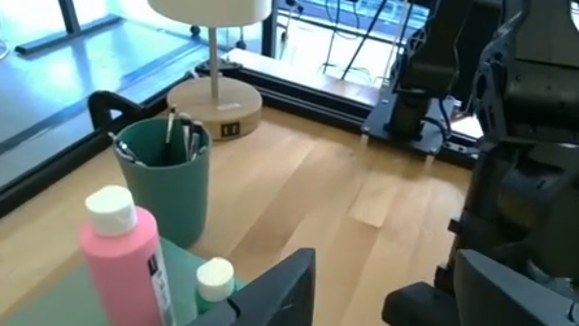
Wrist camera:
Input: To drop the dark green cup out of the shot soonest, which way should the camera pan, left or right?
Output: Right
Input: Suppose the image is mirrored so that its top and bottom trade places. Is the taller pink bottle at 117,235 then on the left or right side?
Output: Left
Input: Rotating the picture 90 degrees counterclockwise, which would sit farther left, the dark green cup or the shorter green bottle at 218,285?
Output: The dark green cup
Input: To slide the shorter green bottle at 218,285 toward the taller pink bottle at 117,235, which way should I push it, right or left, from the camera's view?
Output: Left
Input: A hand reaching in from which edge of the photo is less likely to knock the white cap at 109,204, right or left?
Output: Right
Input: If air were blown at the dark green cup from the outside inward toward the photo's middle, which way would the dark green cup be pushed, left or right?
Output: Right
